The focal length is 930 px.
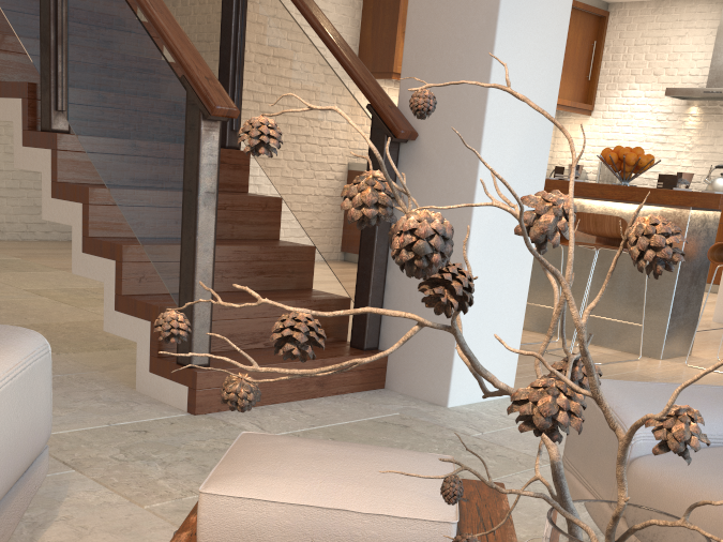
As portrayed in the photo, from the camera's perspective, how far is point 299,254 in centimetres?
422

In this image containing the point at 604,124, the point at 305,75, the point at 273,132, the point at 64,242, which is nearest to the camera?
the point at 273,132

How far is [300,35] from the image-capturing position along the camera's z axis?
168 inches

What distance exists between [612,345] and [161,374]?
310cm

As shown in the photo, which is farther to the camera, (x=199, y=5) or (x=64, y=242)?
(x=64, y=242)

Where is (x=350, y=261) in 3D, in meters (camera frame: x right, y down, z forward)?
(-0.05, -0.03, 4.06)

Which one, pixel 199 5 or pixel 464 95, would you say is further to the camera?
pixel 199 5

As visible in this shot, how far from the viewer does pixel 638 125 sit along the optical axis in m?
10.8

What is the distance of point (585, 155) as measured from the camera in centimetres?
1126

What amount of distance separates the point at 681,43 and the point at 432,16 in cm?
746

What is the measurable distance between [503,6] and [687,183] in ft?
7.26

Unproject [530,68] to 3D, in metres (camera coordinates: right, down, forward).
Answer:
(0.64, -0.75, 3.80)

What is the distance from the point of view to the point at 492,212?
3.77 m

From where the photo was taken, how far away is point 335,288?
7207 millimetres

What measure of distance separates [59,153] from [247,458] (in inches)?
106

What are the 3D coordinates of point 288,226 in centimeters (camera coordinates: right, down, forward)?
(-67, -39, 876)

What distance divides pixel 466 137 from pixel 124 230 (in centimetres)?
140

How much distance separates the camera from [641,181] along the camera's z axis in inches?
424

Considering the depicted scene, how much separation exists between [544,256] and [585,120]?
5.74 metres

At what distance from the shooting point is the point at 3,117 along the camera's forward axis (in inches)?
165

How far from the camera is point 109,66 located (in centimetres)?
367

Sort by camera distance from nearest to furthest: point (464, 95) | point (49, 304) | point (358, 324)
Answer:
point (464, 95), point (358, 324), point (49, 304)

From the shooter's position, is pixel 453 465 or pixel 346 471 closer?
pixel 346 471
